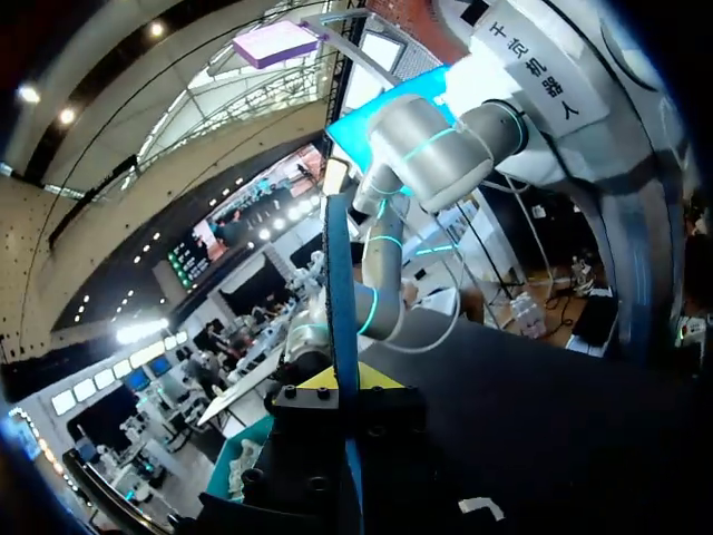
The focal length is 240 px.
(1) Can you measure the spot at pixel [479, 212] to the spot at pixel [206, 239] (metres)?
Solution: 6.87
(2) Estimate the real-world distance between the spot at pixel [430, 398] and the spot at pixel [318, 97]. I need it in metres.
Solution: 6.85
(3) closer one? the spot at pixel [430, 398] / the spot at pixel [254, 321]
Solution: spot at pixel [430, 398]
(4) Estimate depth: the spot at pixel [375, 103]. I need it in metres.
Solution: 1.17
(5) What distance is there between the spot at pixel [375, 103] and the spot at pixel [259, 312] (metres)?
Solution: 5.59
(6) How far is the spot at pixel [259, 312] from me, looking through this camera (metres)?
Solution: 5.68
(7) Could you check if the spot at pixel [318, 97] is closer to the camera than 9 m? (Y/N)
Solution: Y
